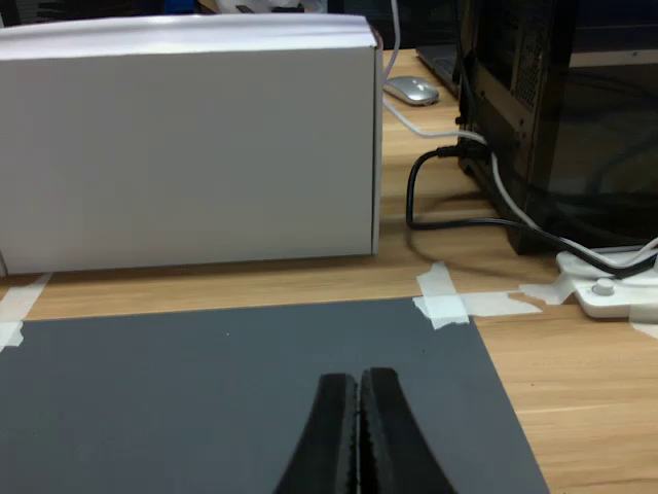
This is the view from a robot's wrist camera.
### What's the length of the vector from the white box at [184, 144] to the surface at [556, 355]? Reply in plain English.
Between the white box at [184, 144] and the surface at [556, 355], the distance is 0.334 m.

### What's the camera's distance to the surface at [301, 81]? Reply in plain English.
By my estimate, the surface at [301, 81] is 0.492 m from the camera.

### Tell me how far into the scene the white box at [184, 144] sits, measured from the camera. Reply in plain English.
The estimated depth of the white box at [184, 144] from the camera is 0.516 m.

